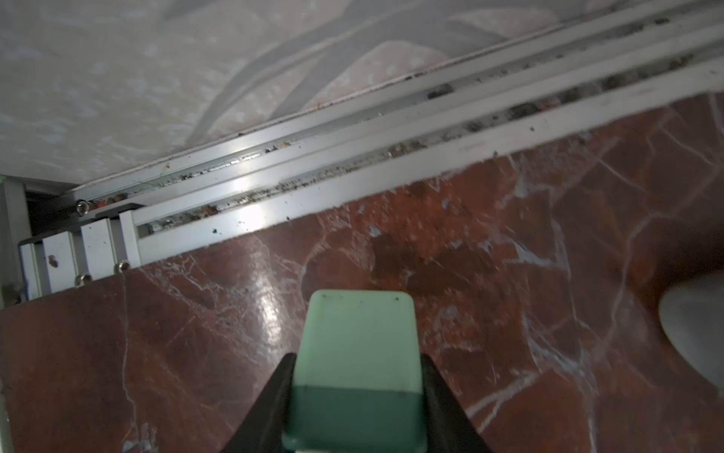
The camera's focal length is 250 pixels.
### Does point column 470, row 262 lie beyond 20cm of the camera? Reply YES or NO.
NO

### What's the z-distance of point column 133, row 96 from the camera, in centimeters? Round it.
15cm

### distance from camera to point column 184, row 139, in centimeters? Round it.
19cm

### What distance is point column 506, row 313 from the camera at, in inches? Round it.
5in

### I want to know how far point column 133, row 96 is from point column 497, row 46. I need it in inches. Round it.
9in

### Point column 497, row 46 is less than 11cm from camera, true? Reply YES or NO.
NO

